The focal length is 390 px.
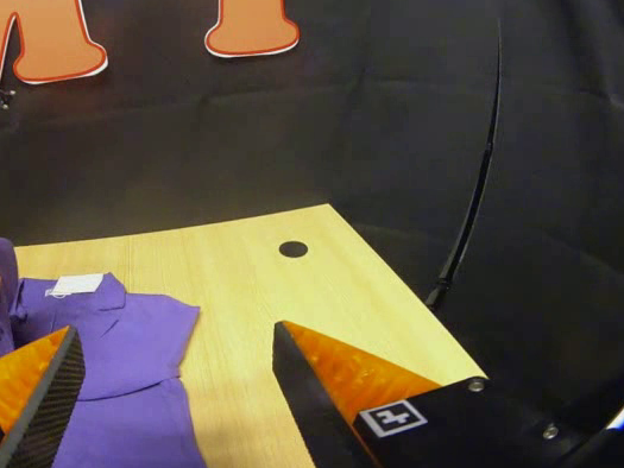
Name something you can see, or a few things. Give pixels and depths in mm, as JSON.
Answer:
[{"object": "jacket", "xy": [126, 399], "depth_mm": 376}]

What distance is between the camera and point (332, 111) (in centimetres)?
67.8

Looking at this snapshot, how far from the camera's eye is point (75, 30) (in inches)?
15.02

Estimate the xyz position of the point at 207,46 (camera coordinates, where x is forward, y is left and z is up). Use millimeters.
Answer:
(492, 139, 315)

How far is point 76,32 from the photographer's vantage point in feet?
1.26

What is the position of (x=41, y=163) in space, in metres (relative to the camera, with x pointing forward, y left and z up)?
(0.511, 0.446, 0.126)

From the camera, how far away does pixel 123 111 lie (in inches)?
20.06

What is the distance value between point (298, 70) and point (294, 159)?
20.1 cm

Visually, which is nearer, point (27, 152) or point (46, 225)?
point (27, 152)

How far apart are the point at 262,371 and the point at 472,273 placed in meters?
0.69

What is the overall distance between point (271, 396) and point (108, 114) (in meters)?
0.52

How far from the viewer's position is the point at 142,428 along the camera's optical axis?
349 mm

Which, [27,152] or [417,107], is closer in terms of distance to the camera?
[27,152]

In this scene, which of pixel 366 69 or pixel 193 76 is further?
pixel 366 69

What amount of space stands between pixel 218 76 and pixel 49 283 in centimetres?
48.7

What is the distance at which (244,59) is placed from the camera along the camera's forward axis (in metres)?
0.53

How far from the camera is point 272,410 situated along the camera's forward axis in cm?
40.9

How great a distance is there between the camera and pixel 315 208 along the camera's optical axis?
0.86 m
